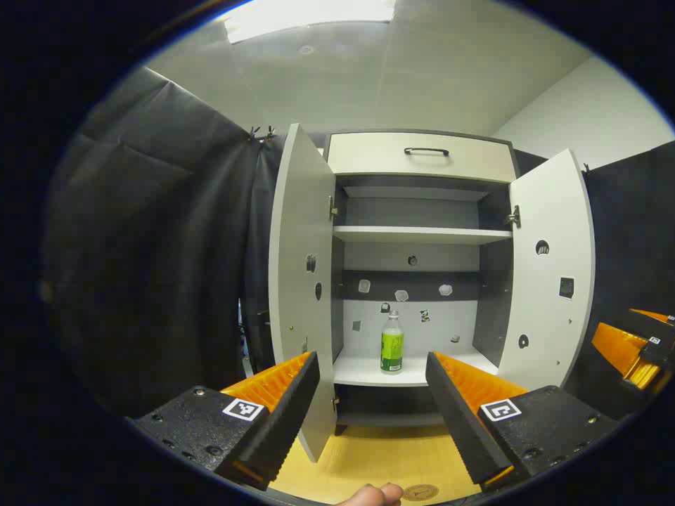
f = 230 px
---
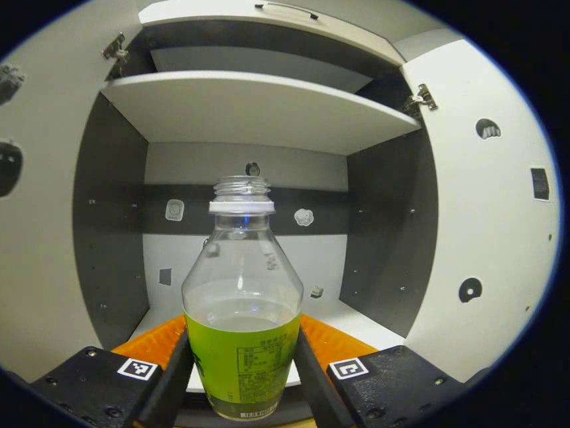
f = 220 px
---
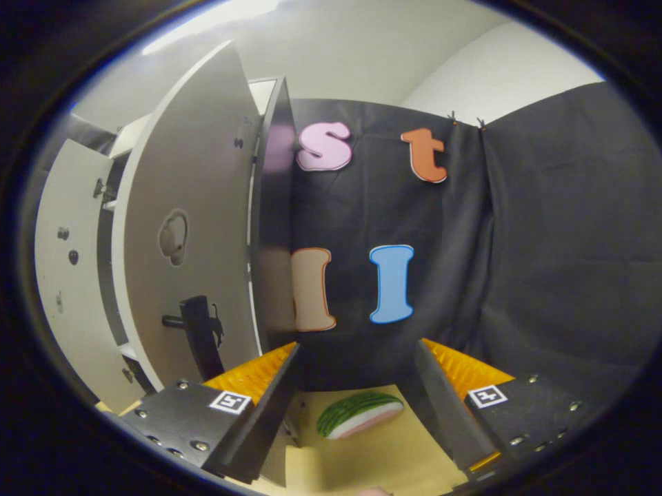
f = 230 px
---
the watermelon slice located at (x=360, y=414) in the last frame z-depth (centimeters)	46.9
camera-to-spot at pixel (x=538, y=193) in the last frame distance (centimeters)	49.4
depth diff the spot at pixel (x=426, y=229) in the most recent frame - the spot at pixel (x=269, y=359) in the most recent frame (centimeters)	62.2
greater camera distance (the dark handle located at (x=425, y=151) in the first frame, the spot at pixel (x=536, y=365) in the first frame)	dark handle located at (x=425, y=151) in the first frame
